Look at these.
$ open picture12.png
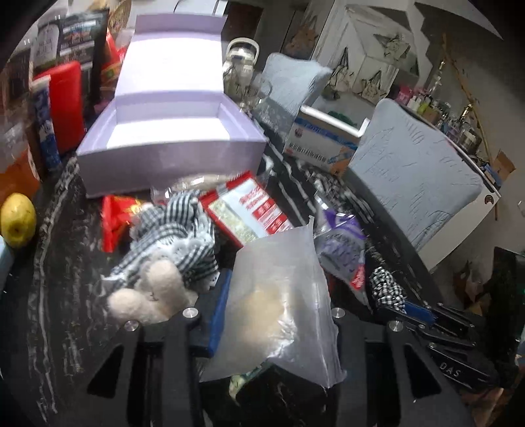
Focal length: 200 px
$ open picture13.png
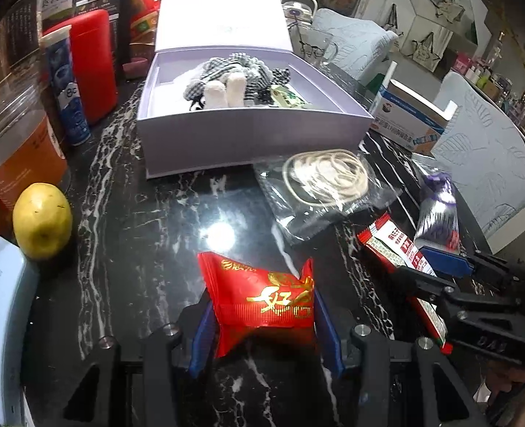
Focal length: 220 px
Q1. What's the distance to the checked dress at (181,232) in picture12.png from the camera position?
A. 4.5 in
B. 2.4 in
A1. A

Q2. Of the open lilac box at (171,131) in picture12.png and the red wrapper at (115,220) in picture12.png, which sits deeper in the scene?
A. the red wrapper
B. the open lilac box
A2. B

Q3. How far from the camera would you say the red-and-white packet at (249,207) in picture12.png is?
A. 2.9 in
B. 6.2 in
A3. B

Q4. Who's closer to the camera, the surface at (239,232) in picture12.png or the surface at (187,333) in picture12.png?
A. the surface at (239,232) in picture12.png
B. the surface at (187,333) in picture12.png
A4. B

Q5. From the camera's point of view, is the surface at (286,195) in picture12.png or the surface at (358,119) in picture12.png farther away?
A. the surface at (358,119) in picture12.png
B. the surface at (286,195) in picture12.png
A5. A

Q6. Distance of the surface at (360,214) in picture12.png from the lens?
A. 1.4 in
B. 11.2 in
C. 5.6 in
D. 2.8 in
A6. B

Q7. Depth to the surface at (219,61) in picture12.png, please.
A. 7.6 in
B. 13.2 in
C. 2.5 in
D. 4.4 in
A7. B

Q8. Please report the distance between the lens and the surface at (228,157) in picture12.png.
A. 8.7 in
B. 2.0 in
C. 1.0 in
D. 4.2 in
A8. A

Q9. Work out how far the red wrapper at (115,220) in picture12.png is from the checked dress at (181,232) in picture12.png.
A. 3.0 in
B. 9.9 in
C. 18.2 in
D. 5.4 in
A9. A

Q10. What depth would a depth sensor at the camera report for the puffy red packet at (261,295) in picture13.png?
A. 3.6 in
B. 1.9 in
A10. A

